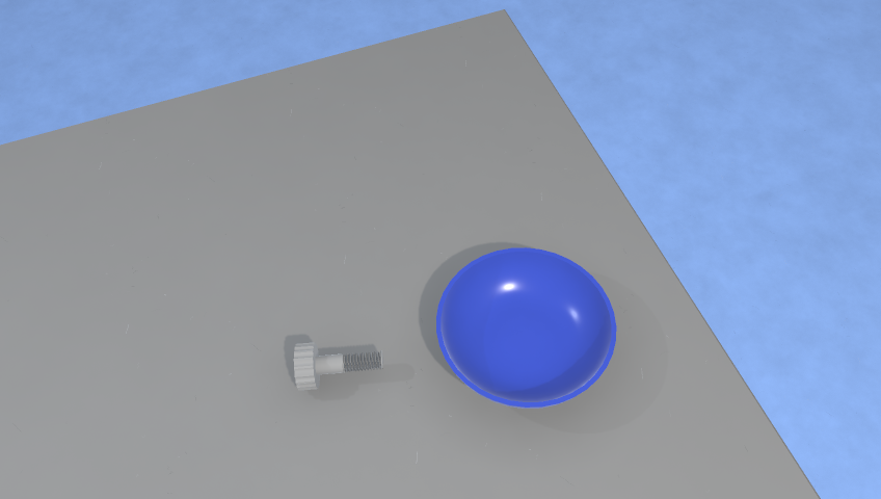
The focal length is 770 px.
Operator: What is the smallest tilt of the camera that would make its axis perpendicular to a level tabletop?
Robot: 34°
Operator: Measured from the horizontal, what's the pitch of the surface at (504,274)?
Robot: 49°
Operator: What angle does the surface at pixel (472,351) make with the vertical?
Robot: 64°
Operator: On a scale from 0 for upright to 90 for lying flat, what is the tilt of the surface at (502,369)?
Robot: 90°
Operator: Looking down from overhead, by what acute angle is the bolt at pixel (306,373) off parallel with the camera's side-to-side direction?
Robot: 5°
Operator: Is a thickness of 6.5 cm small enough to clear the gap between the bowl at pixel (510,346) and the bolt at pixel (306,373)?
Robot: No
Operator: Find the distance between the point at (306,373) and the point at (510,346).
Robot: 12.9 cm
